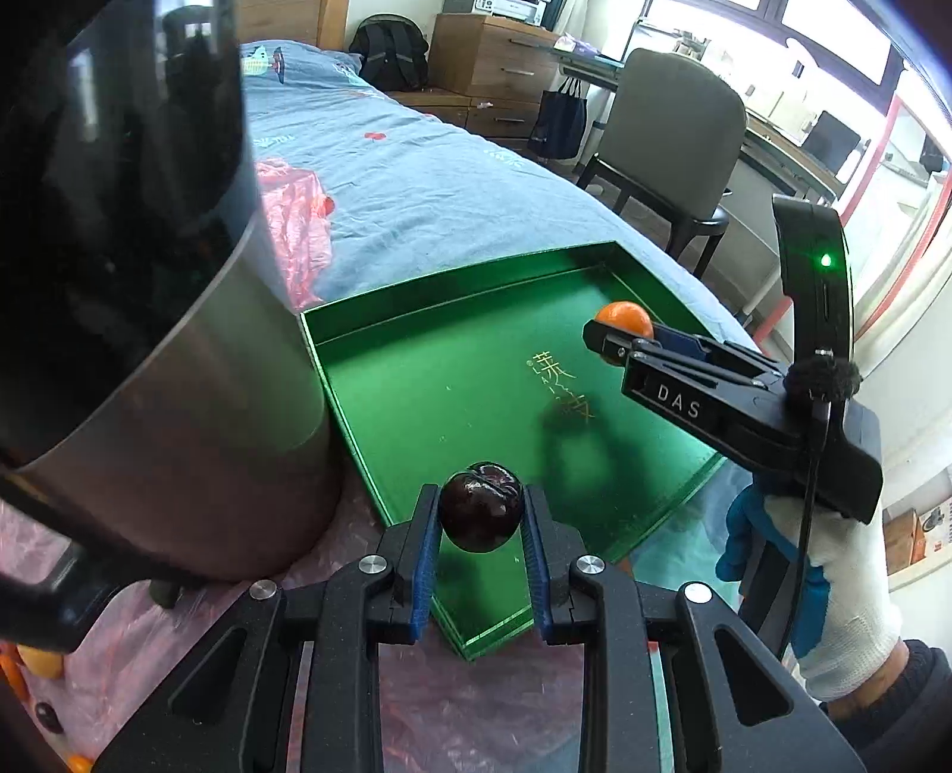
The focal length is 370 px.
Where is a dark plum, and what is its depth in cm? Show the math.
Pixel: (480, 506)
Edge pixels: (439, 510), (522, 505)
Size in the image = sqrt((522 - 439)^2 + (510 - 505)^2) = 83 px
Real size ≈ 2.4 cm
Depth = focal length * real size / size in the image = 370 * 2.4 / 83 = 10.7 cm
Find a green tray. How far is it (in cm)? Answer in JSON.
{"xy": [451, 380], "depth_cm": 24.1}
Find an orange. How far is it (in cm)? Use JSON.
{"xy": [625, 317], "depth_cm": 19.9}
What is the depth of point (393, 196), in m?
0.36
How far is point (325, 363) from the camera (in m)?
0.23
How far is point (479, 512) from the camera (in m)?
0.10
